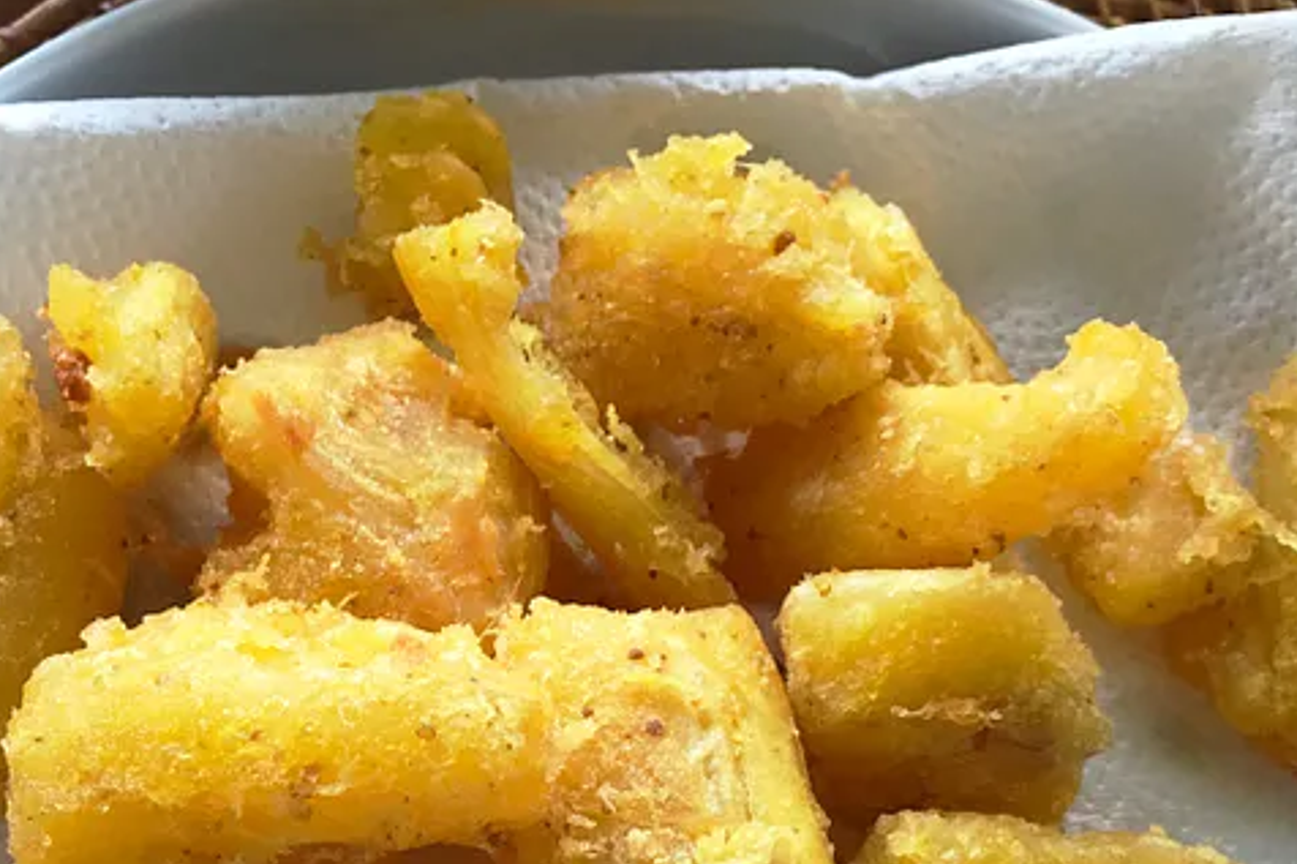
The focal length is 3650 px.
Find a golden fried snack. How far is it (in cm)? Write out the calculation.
Position in the image: (262, 742)
Endpoints: (12, 764), (540, 720)
Size in pixels = √((540 − 12)² + (764 − 720)²) = 530 px
Actual size ≈ 6.9 cm
Distance = focal length × actual size / size in pixels = 3650 × 6.9 / 530 = 47.5 cm
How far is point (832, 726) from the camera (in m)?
0.511
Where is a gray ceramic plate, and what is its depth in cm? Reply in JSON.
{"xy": [529, 6], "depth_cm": 56.9}
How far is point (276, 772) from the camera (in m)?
0.473
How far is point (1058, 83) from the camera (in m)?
0.565
